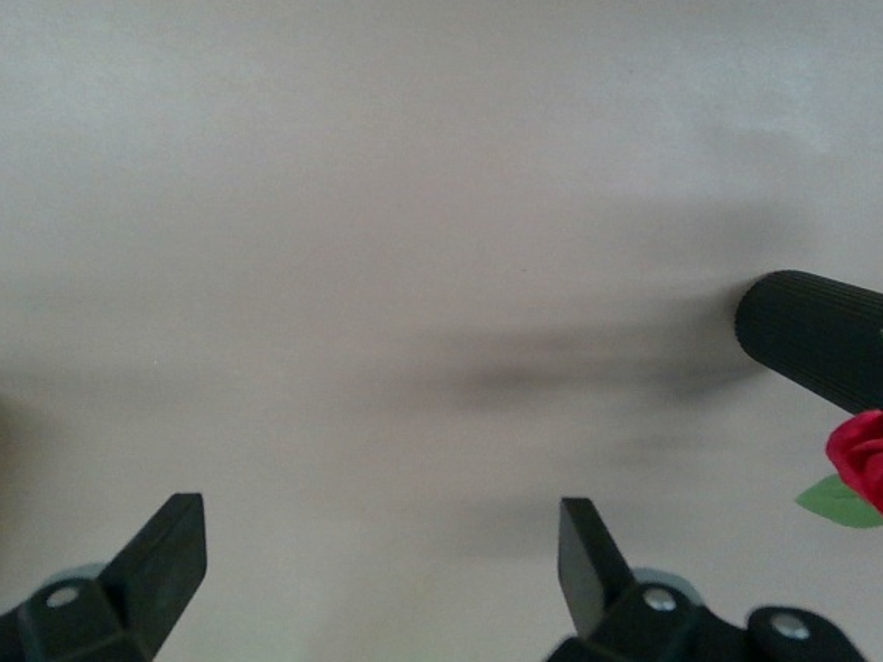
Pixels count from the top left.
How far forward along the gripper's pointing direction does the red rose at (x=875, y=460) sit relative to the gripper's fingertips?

0.074 m

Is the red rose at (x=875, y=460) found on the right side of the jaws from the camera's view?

yes

